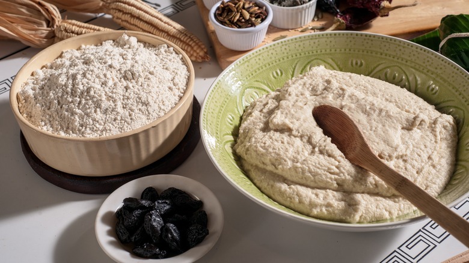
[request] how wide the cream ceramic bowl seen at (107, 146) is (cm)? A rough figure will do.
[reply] Roughly 19 centimetres
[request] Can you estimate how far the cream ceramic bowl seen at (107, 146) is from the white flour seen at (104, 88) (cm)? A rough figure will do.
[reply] Roughly 7 centimetres
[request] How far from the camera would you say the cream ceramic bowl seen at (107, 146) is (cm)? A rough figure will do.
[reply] Roughly 71 centimetres
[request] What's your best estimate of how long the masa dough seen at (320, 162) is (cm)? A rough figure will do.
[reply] Roughly 23 centimetres
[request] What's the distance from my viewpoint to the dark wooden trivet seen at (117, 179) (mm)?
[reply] Roughly 746 millimetres
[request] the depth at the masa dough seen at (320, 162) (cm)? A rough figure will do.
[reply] Roughly 68 centimetres
